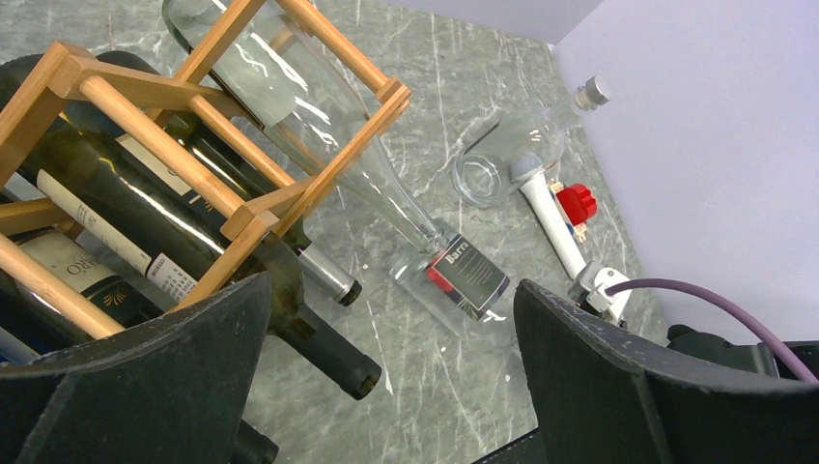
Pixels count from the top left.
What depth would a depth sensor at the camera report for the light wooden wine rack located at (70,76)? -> 0.195 metres
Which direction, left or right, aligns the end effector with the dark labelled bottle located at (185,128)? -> left
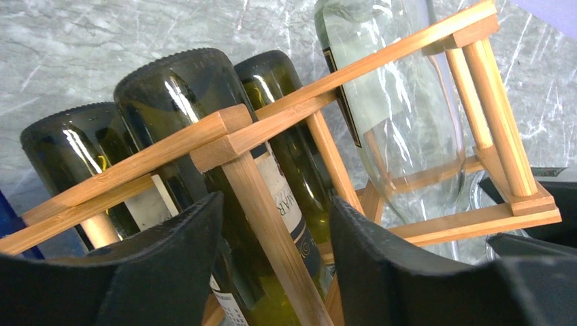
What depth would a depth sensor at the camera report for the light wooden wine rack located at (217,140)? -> 0.103 metres
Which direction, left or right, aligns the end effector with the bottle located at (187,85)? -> left
